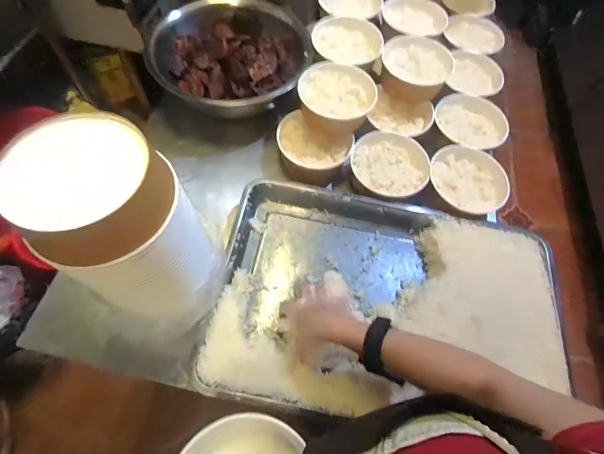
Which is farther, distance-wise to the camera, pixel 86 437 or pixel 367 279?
pixel 367 279

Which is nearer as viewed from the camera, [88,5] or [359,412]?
[359,412]

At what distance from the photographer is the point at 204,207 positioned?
2.736 ft

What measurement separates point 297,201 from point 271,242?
0.322ft

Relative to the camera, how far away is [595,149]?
1.635 m

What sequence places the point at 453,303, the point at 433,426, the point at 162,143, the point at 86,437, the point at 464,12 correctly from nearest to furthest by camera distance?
the point at 433,426 < the point at 86,437 < the point at 453,303 < the point at 162,143 < the point at 464,12

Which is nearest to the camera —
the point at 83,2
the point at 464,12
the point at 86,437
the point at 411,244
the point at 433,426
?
the point at 433,426

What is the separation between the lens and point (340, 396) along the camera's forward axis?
52.1 centimetres

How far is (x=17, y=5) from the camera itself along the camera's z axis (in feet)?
3.971

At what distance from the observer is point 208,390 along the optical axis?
19.84 inches

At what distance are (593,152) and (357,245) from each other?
165.2cm

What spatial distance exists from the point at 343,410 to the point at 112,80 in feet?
5.793

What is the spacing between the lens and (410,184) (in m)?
0.705

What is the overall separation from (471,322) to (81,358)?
63.6 cm

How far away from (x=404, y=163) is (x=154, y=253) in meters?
0.517

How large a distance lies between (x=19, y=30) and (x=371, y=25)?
4.164 ft

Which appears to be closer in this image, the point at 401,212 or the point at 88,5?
the point at 401,212

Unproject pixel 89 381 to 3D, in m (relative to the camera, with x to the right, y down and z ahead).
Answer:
(-0.326, 0.236, 0.530)

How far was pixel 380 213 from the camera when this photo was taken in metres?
0.692

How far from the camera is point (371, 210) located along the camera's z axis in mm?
693

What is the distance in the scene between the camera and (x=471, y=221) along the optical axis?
2.212 feet

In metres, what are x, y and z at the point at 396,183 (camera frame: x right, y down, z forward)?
(0.193, -0.089, 0.708)

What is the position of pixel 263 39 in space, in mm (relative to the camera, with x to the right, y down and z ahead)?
(-87, -420, 778)
